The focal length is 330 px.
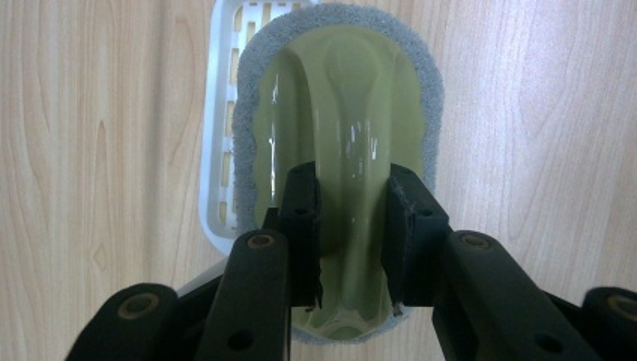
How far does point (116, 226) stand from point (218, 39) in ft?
0.510

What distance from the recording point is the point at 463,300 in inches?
2.44

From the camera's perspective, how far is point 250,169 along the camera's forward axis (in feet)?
0.419

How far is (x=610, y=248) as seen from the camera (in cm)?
18.2

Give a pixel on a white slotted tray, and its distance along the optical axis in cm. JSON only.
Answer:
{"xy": [218, 113], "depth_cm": 20.5}

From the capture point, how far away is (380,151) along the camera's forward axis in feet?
0.308

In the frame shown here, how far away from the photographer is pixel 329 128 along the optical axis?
0.307 feet

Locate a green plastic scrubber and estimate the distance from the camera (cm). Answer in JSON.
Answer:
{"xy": [338, 97], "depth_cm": 9.4}

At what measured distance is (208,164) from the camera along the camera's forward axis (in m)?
0.202

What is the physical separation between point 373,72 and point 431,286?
2.38 inches

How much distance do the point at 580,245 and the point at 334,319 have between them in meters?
0.170

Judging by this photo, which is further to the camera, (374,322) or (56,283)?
(56,283)

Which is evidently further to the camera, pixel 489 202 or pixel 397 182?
pixel 489 202

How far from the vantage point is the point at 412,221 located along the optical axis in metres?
0.077

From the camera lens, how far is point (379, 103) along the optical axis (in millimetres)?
94

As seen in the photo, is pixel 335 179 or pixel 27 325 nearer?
pixel 335 179

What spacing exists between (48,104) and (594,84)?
1.162 ft

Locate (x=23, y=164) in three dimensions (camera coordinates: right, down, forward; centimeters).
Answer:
(-22.7, -1.2, 24.9)

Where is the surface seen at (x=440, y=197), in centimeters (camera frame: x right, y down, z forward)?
(7.4, 1.0, 19.7)
